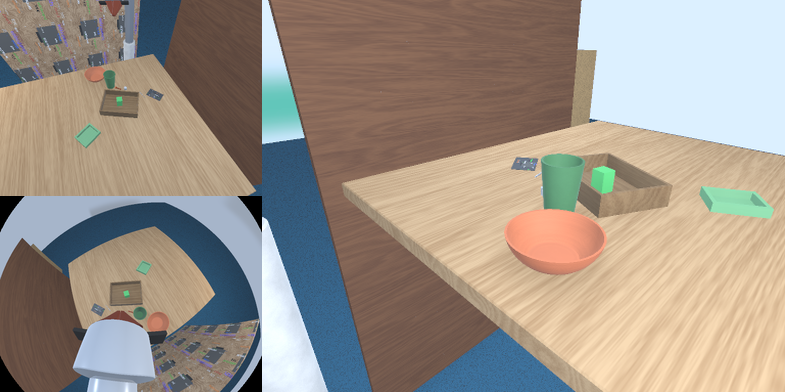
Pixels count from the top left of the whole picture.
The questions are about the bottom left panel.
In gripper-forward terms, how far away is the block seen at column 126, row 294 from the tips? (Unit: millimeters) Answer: 344 mm
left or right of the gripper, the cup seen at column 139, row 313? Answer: Right
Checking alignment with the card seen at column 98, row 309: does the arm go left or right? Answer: Left
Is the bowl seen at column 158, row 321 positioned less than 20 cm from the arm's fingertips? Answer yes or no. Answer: No
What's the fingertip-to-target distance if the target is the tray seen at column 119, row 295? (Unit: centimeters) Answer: 42.1 cm
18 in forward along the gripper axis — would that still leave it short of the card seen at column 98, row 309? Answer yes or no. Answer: No
